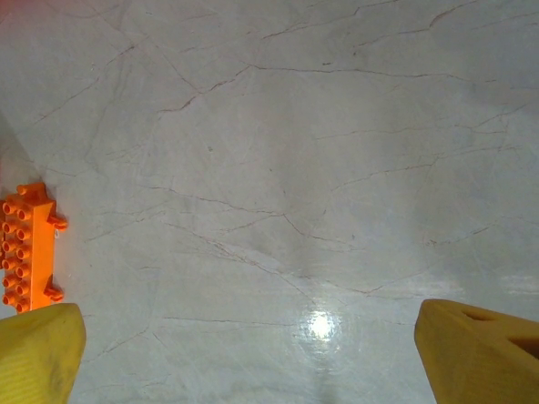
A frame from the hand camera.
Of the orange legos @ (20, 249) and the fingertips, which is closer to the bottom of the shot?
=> The fingertips are closer to the bottom edge than the orange legos @ (20, 249).
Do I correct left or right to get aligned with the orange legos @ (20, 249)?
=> Left for the orange legos @ (20, 249).
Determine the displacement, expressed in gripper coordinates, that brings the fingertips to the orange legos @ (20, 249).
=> Move 17.3 centimeters left, 9.1 centimeters down and 15.4 centimeters forward.
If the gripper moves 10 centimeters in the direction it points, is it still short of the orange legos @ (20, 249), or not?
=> Yes
